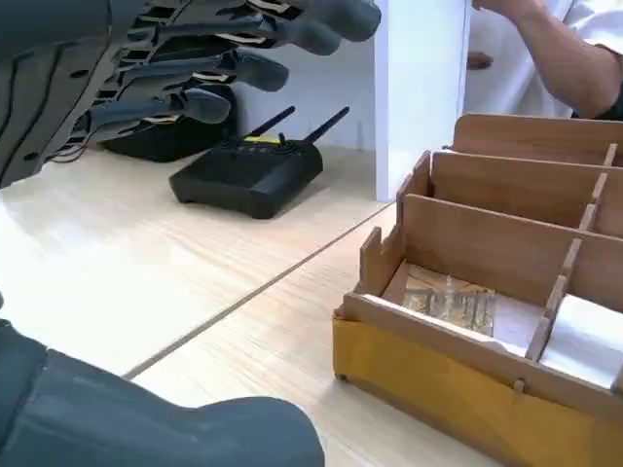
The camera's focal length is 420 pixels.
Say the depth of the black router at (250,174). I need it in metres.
About 0.511 meters.
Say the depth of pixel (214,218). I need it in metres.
About 0.511 meters.
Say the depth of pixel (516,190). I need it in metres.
About 0.277 meters.
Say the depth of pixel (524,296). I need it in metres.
About 0.258 meters.
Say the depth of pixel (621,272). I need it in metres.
About 0.222 meters.
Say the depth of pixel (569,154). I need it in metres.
About 0.278 meters.
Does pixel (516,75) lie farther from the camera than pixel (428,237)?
Yes.
